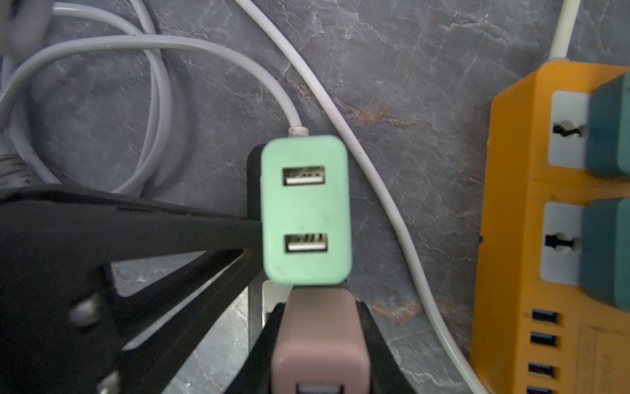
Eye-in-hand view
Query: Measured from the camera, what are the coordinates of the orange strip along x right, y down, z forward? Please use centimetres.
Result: (9.8, 0.7, 11.2)
